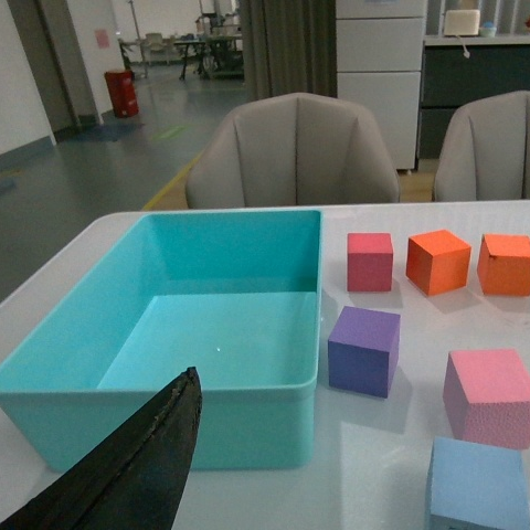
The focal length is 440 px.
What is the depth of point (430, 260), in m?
0.548
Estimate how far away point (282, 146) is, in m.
1.042
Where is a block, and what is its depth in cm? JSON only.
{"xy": [491, 400], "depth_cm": 33.6}
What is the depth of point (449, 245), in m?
0.562
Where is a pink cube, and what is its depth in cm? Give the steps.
Pixel: (369, 264)
Endpoints: (369, 233), (369, 290)
Apparent span = 290 - 233 = 57 px
Actual span ≈ 7.7 cm
Depth = focal length × actual span / apparent span = 440 × 7.7 / 57 = 59.4 cm
